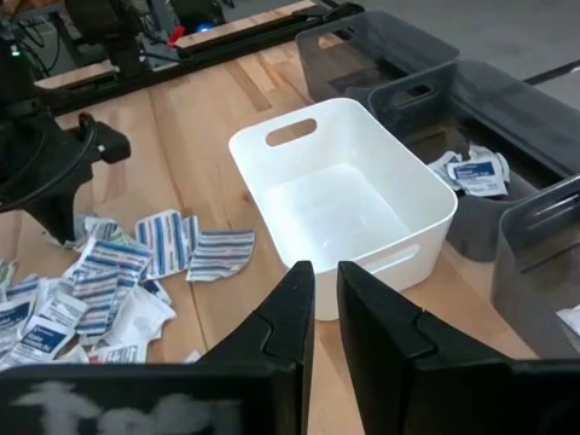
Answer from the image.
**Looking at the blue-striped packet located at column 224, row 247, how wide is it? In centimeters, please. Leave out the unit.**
5.8

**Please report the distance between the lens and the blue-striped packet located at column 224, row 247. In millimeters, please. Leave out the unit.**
391

